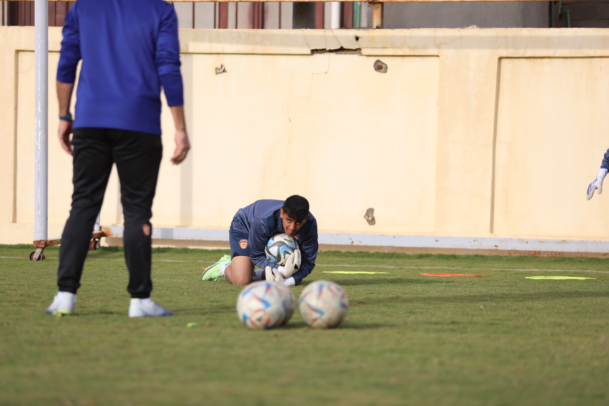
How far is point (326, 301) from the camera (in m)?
6.578
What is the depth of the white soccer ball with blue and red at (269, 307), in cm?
645.7
